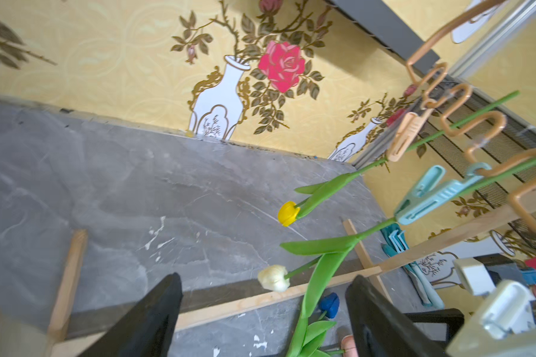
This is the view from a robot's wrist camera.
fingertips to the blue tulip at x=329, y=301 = right: 5.2 inches, then down: 11.5 inches, then forward: 6.9 inches
